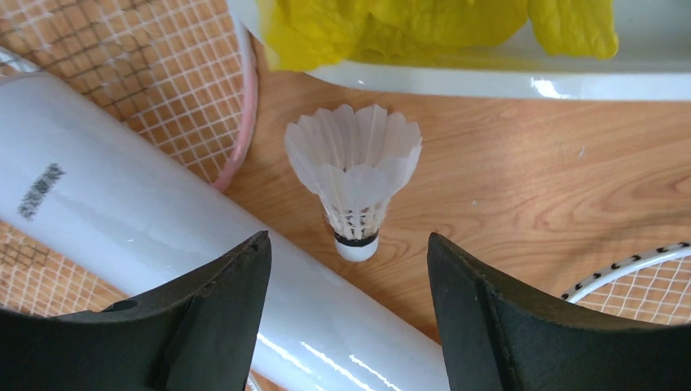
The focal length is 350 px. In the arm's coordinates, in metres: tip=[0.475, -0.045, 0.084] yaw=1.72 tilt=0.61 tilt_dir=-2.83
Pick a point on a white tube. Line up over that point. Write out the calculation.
White tube: at (133, 217)
Spot straight below the gripper: (355, 217)
Error right in the picture ≈ -0.093 m
Error up in the picture ≈ 0.007 m
Picture right, in the arm's axes = (cos(yaw), sin(yaw)) = (cos(1.72), sin(1.72)) = (-0.149, 0.989)
Picture up, in the arm's axes = (-sin(yaw), cos(yaw)) = (-0.989, -0.149)
Move = error right · picture right + error up · picture up = -0.093 · (-0.149, 0.989) + 0.007 · (-0.989, -0.149) = (0.007, -0.093) m
Target = tip + move = (0.475, -0.045) + (0.007, -0.093) = (0.482, -0.138) m
Distance to move = √(0.007² + (-0.093)²) = 0.093 m
Lined up already (within 0.02 m)? 0.093 ≥ 0.02, so no
